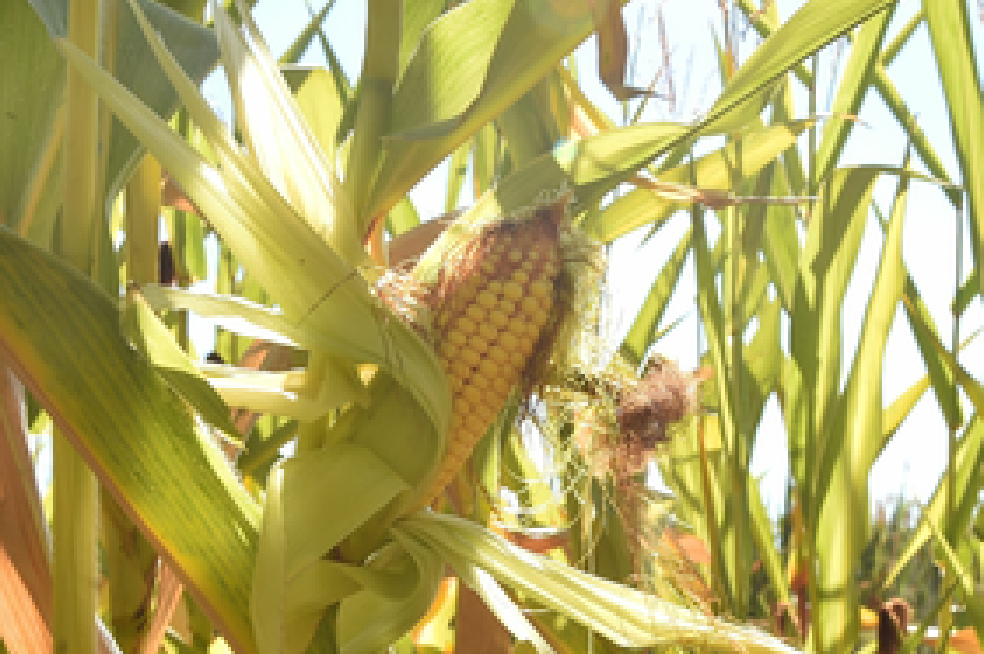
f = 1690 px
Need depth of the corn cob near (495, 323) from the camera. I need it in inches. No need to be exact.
27 inches.
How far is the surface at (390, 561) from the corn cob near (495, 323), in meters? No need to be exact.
0.11 meters.
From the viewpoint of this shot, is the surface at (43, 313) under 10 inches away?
Nope.
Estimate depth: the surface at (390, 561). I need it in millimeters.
691 millimeters.
